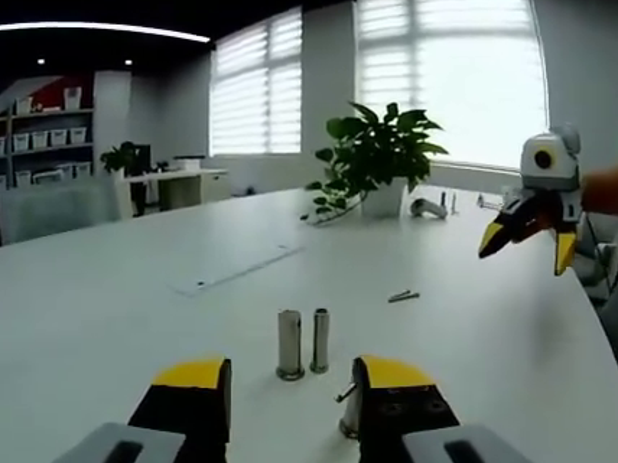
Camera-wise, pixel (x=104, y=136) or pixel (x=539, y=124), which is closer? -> pixel (x=539, y=124)
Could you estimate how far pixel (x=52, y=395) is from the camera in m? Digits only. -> 0.17
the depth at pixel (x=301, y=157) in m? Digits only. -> 3.25
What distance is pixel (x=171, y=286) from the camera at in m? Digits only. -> 0.43
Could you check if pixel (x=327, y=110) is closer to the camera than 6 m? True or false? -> True.
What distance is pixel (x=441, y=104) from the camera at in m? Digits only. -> 2.24
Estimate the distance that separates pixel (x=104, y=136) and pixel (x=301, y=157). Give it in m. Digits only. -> 3.57
